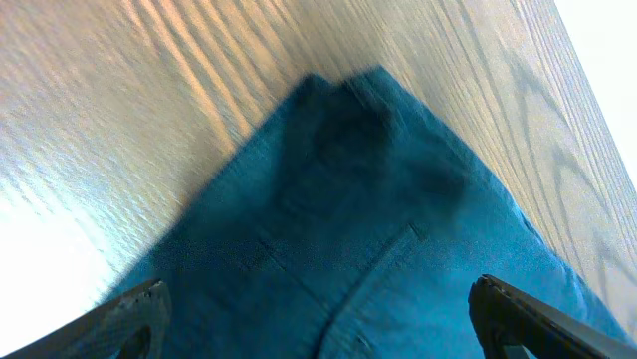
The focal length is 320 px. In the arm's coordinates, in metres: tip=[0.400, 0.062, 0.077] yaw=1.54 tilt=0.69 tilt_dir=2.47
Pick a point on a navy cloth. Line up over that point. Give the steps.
Navy cloth: pixel (325, 252)
Spot straight below the gripper: (244, 253)
Offset right in the picture: about 0.049 m
Offset up in the picture: about -0.001 m
Picture right, in the arm's axes = (cos(yaw), sin(yaw)) = (cos(1.54), sin(1.54)) = (0.031, 1.000)
Picture up, in the arm's axes = (-sin(yaw), cos(yaw)) = (-1.000, 0.031)
Move = offset right * picture right + offset up * picture up = 0.049 * (0.031, 1.000) + (-0.001) * (-1.000, 0.031) = (0.003, 0.049) m
Target = tip + move = (0.400, 0.062) + (0.003, 0.049) = (0.403, 0.111) m
Length of the move = sqrt(0.003^2 + 0.049^2) = 0.049 m
Lined up before the move (within 0.02 m)? 0.049 >= 0.02, so no
